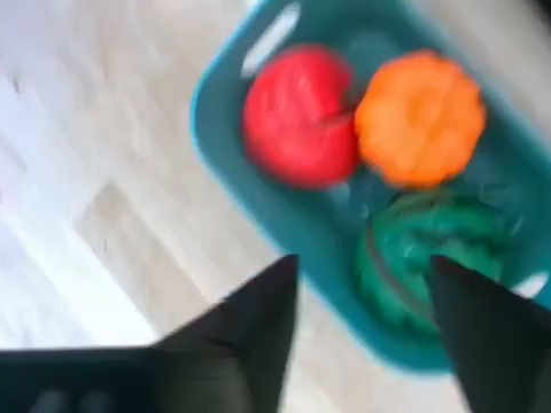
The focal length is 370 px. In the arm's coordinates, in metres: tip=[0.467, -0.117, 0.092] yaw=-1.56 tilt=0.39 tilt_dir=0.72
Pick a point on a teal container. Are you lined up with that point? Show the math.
Teal container: pixel (548, 218)
Going straight down, the gripper lands at: (384, 252)
Offset right in the image ≈ 0.065 m
Offset up in the image ≈ 0.012 m
Image right, in the arm's axes = (cos(yaw), sin(yaw)) = (cos(-1.56), sin(-1.56)) = (0.011, -1.000)
Image up, in the arm's axes = (-sin(yaw), cos(yaw)) = (1.000, 0.011)
Move = offset right · image right + offset up · image up = 0.065 · (0.011, -1.000) + 0.012 · (1.000, 0.011) = (0.013, -0.065) m
Goal = tip + move = (0.467, -0.117) + (0.013, -0.065) = (0.480, -0.182) m
Length of the move = √(0.013² + (-0.065)²) = 0.066 m
Lined up (within 0.02 m)? 0.066 ≥ 0.02, so no
